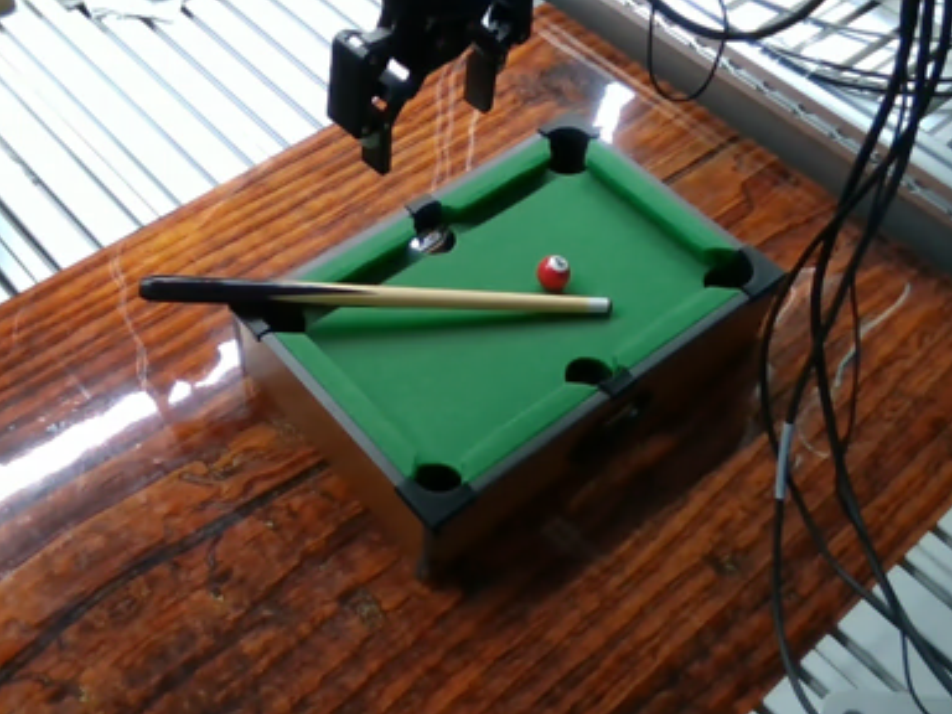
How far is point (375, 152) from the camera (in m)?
0.705
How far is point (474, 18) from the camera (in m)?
0.667
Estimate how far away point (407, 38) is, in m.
0.651
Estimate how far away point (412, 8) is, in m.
0.641
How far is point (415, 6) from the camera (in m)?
0.629
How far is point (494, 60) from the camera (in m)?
0.730
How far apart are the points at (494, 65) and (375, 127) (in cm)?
9.6
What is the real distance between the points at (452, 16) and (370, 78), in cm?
6.4
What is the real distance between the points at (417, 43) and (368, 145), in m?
0.071
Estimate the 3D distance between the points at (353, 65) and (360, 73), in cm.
0.6
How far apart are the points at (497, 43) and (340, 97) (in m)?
0.107
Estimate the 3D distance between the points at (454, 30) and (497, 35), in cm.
3.5
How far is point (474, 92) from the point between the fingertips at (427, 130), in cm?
4.4
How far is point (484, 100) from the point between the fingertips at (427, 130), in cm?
4.5
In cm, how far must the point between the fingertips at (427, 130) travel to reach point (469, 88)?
4.5
